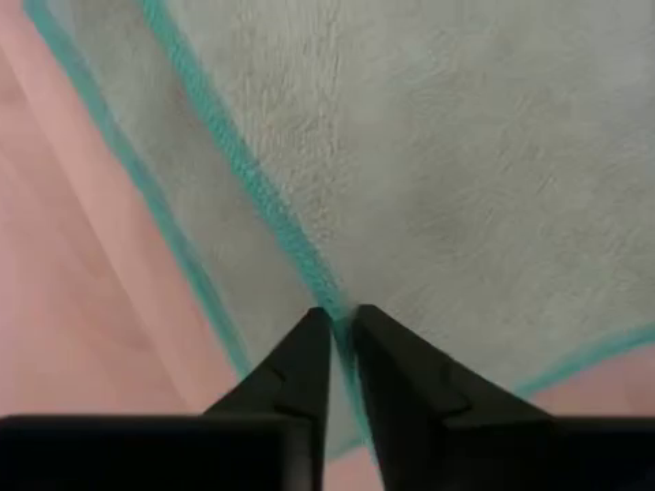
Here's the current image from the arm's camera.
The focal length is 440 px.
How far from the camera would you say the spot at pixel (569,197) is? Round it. Looks like 0.13 m.
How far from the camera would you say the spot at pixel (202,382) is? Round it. Looks like 0.16 m.
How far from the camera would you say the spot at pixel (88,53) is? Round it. Looks like 0.13 m.
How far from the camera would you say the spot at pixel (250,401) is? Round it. Looks like 0.06 m.
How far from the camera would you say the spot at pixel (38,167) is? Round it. Looks like 0.14 m.
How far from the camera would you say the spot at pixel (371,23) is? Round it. Looks like 0.12 m.
